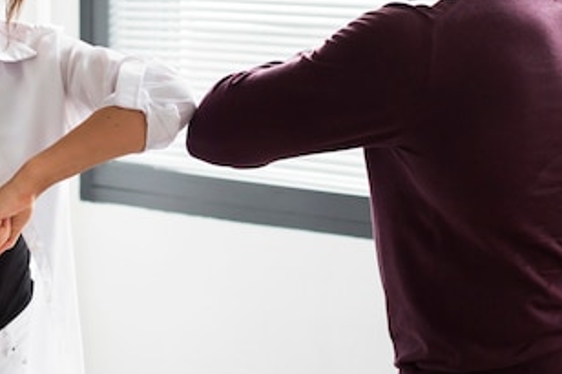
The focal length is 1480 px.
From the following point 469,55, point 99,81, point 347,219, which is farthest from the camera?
point 347,219

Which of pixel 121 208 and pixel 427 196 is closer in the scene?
pixel 427 196

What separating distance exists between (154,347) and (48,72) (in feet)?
5.15

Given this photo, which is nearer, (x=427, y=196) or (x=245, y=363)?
(x=427, y=196)

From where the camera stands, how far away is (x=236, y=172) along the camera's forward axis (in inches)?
134

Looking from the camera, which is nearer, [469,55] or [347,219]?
[469,55]

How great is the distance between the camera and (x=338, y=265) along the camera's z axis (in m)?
3.18

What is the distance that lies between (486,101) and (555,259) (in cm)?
20

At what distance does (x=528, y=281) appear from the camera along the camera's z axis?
1.69 metres

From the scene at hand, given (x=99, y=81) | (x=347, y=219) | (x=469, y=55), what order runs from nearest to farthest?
(x=469, y=55) → (x=99, y=81) → (x=347, y=219)

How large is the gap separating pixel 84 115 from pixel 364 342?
121cm

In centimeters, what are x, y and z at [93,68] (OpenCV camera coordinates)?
(-26, -16, 203)

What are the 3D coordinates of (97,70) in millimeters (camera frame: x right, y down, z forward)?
(-251, -160, 2022)

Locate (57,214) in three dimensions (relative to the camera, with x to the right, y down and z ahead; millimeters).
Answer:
(-310, 38, 2049)

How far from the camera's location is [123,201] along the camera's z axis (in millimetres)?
3564

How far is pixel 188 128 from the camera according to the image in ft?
6.15

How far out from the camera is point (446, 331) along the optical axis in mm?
1725

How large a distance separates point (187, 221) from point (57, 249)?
1.36 m

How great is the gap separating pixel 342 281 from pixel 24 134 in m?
1.32

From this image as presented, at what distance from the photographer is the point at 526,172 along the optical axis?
5.49ft

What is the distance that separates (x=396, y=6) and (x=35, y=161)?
19.5 inches

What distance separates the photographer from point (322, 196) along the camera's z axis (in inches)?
127

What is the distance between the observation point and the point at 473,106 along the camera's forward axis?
5.47 ft
